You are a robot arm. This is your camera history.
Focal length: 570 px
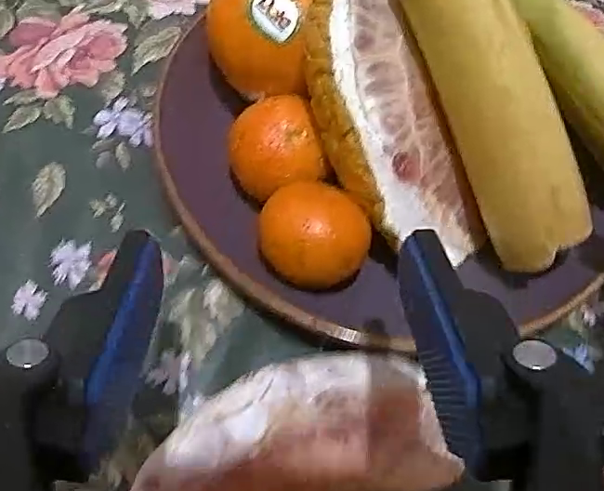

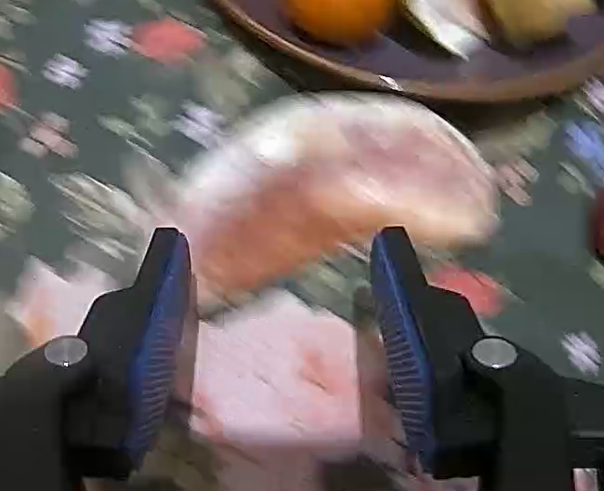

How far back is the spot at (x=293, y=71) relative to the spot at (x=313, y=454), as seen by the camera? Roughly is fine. Estimated 5 cm.
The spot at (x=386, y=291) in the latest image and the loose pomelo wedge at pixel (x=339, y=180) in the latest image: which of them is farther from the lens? Looks like the loose pomelo wedge at pixel (x=339, y=180) in the latest image.
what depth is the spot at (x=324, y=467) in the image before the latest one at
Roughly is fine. 15 cm.
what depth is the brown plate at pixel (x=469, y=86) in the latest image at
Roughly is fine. About 17 cm.
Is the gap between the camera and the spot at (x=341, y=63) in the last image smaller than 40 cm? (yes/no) yes
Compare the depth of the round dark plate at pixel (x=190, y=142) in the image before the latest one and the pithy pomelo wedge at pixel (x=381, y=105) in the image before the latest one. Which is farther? It's the round dark plate.
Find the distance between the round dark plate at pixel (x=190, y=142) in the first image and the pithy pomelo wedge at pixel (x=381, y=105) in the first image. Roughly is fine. 7 cm
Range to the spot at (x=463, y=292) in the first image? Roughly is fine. 10 cm, roughly.
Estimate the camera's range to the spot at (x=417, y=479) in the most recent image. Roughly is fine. It's 13 cm away.
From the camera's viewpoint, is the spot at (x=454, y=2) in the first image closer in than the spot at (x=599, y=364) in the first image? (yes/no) yes
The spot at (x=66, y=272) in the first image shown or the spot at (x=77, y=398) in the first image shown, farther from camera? The spot at (x=66, y=272) in the first image shown.
